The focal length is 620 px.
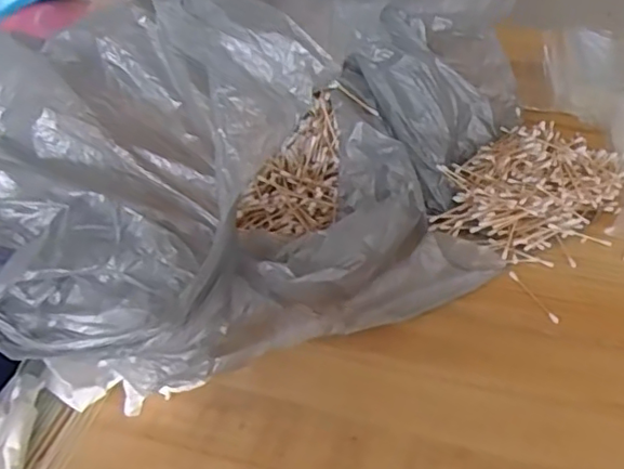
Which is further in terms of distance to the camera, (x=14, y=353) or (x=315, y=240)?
(x=315, y=240)

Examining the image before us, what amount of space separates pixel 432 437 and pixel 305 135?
0.35 meters

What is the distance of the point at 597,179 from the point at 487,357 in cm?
23.5

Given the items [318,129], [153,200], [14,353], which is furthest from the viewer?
[318,129]

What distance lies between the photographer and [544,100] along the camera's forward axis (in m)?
0.78

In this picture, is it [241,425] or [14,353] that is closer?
[14,353]

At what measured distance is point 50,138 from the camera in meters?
0.58

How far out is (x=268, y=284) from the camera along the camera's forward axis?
0.57m

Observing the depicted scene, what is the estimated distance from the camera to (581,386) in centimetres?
52.9

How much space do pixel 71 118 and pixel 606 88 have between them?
24.02 inches

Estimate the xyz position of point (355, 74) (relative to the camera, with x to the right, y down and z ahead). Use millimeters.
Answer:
(49, -177, 682)

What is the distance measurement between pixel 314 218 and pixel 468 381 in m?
0.24

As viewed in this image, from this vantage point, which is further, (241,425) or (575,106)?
(575,106)

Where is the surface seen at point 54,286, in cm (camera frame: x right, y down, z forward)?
(-19.4, 3.8, 53.3)

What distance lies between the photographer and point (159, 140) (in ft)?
1.96

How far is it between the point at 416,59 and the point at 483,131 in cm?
12.3

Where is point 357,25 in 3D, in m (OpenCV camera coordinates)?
(0.044, -0.198, 0.582)

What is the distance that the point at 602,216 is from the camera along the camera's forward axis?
62.9cm

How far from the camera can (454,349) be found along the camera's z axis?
1.893 feet

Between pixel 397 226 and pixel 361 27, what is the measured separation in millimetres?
192

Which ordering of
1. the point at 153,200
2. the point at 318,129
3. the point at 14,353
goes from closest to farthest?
the point at 14,353, the point at 153,200, the point at 318,129

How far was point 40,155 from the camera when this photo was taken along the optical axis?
0.59m

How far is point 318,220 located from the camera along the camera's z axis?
687 millimetres
